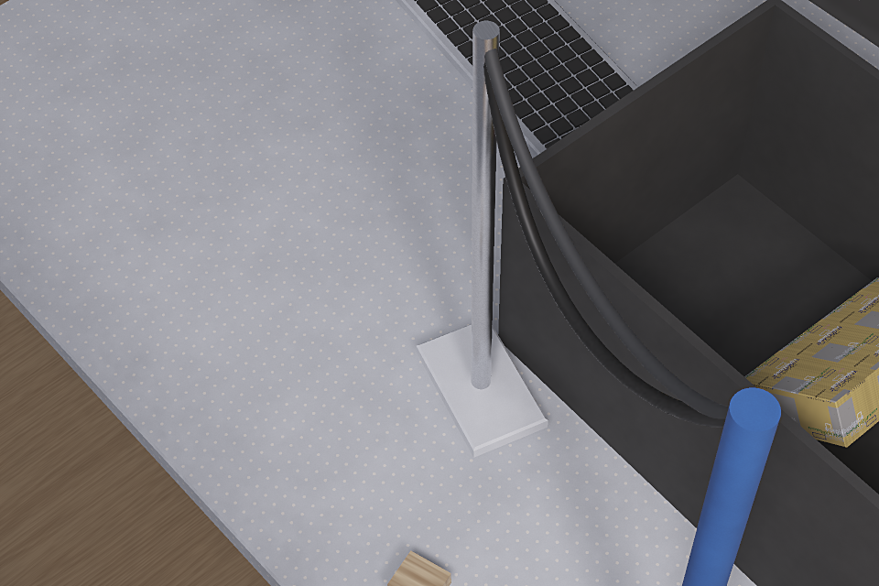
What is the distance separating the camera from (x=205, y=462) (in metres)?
1.300

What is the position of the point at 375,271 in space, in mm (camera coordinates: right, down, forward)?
(-57, -19, 1412)

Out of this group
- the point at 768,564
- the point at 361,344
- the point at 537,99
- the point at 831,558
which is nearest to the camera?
the point at 831,558

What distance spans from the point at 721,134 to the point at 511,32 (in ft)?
0.912

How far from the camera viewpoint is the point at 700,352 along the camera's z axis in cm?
109.5

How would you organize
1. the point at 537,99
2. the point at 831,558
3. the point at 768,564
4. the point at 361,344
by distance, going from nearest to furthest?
the point at 831,558
the point at 768,564
the point at 361,344
the point at 537,99

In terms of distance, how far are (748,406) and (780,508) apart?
1.131 ft

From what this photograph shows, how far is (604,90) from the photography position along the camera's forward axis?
1512 millimetres

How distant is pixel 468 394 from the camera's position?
1.318m

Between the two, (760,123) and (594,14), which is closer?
(760,123)

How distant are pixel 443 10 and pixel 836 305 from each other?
49.6 centimetres

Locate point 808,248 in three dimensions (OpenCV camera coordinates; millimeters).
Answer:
(334, -40, 1416)

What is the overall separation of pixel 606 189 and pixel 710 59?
13.5 centimetres

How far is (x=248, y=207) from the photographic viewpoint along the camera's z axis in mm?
1456

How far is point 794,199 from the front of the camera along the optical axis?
1.419 meters

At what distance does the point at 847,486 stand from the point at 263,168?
67.0 centimetres

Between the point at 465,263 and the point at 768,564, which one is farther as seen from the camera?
the point at 465,263

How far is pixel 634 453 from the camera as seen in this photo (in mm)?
1275

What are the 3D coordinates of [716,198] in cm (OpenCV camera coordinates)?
(25.6, -8.8, 145.1)

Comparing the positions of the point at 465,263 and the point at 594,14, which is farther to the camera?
the point at 594,14

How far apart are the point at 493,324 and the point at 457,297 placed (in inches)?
1.72

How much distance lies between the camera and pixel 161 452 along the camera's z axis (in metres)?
1.307

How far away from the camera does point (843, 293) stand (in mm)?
1387
